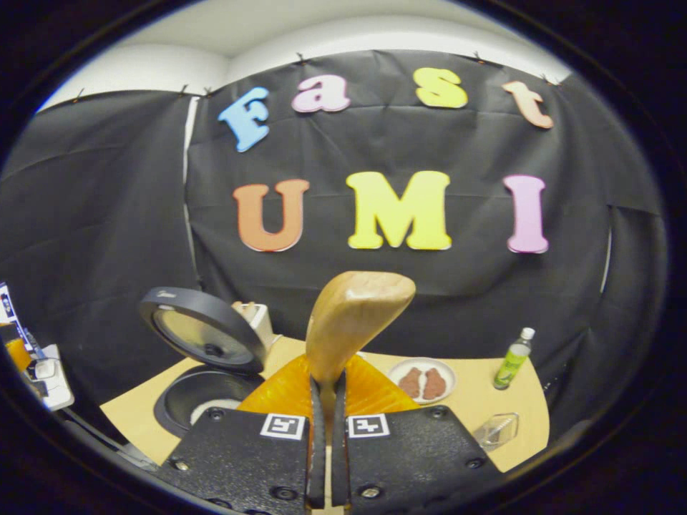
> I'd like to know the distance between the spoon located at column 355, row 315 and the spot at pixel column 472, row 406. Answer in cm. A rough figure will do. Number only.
61
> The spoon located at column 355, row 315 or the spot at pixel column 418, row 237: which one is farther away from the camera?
spot at pixel column 418, row 237
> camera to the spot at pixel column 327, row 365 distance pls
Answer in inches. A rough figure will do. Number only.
4
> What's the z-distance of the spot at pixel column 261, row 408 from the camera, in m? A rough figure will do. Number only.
0.07
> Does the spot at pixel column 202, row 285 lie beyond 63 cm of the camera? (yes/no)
Yes.
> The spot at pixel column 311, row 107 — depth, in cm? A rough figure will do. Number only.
71
